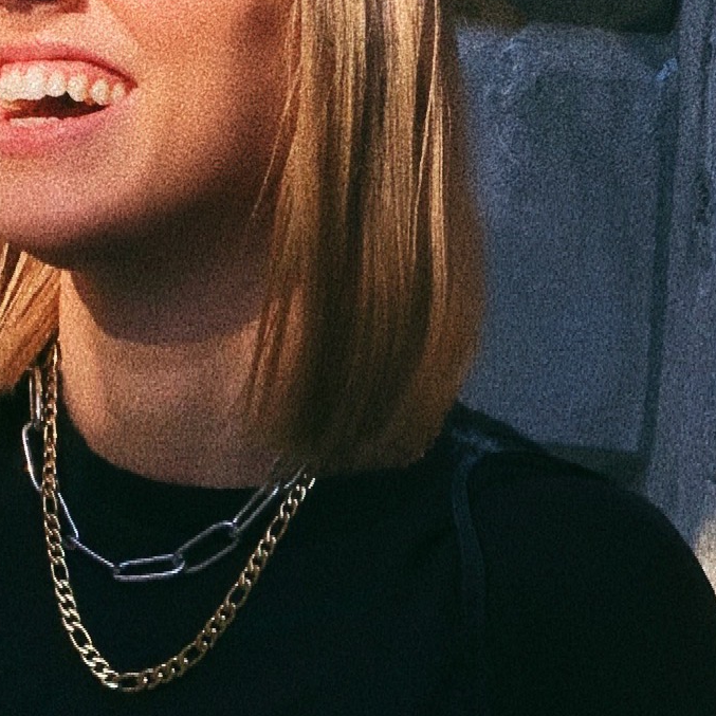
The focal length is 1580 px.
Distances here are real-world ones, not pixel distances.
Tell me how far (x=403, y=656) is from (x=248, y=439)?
208 mm

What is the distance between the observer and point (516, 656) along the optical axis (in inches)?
46.1

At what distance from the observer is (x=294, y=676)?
3.82ft

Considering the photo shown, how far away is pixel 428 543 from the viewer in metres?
1.20

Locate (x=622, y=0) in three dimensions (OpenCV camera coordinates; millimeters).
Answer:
(418, -565, 2444)

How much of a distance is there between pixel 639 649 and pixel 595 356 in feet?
4.54

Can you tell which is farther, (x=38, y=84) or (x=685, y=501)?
(x=685, y=501)

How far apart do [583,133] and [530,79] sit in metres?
0.12

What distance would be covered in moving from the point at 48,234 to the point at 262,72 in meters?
0.20

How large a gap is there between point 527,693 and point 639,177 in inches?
56.5

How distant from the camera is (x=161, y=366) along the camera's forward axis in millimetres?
1245

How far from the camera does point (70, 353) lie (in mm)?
1314

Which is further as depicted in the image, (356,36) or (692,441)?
(692,441)

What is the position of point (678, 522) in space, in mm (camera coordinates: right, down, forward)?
(483, 248, 2366)

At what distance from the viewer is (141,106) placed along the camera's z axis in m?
1.13

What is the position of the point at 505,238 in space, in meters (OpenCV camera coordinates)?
(0.24, -0.19, 2.54)

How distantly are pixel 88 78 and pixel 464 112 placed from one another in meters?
0.34

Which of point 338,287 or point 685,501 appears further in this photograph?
point 685,501

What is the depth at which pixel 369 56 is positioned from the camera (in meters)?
1.19

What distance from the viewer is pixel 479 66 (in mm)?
2543

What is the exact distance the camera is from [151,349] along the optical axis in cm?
124
